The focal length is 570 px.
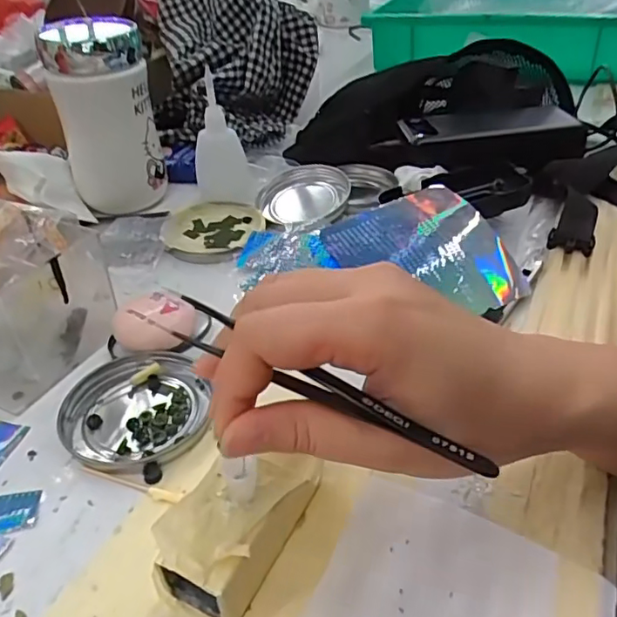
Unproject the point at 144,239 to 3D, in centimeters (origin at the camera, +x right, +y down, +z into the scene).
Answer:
(-12.7, -5.4, 44.0)

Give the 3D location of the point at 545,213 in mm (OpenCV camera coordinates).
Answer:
(193, -77, 460)

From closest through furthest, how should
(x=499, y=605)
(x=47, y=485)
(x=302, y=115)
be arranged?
(x=499, y=605) → (x=47, y=485) → (x=302, y=115)

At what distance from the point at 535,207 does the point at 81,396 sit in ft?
1.212

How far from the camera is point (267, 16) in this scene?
0.563 metres

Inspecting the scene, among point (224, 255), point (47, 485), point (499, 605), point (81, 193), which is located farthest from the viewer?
point (81, 193)

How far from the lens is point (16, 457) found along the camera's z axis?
285 mm

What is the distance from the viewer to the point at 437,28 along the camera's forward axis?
71.9 cm

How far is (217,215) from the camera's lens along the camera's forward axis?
0.473 m

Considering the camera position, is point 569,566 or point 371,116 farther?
point 371,116

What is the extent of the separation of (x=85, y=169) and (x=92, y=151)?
2.0 centimetres

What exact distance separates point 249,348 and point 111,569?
0.129 metres

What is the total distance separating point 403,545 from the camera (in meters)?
0.239

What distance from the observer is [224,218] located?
0.470m

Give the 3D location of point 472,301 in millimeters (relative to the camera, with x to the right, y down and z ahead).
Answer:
(104, -5, 359)

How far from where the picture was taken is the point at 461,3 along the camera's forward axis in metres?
1.095

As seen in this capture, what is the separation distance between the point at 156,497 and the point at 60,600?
0.177 feet

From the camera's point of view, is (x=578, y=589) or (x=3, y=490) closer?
(x=578, y=589)

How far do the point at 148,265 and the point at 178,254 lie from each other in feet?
0.079

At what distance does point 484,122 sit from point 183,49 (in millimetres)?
301

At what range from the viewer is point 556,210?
1.509 ft

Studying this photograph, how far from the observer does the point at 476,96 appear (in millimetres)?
542

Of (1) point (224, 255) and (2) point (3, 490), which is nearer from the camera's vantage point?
(2) point (3, 490)
